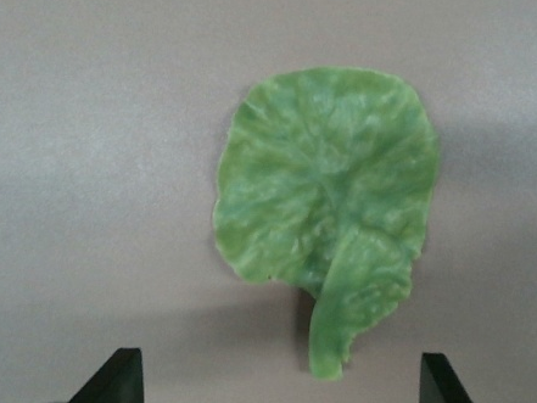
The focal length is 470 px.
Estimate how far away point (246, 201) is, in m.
0.23
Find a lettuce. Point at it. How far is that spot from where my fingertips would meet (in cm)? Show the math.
Where the fingertips would meet: pixel (282, 374), depth ≈ 16.4 cm
Lettuce: pixel (325, 191), depth ≈ 22.7 cm
Ahead = object depth − fingertip depth = 22.7 − 16.4 = 6.3 cm
Right of the fingertips ≈ 1.7 cm
Down from the fingertips ≈ -6.4 cm
Total distance = √(ahead² + right² + down²) = √(6.3² + 1.7² + (-6.4)²) = 9.1 cm
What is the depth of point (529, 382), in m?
0.25
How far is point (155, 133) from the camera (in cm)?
22.7
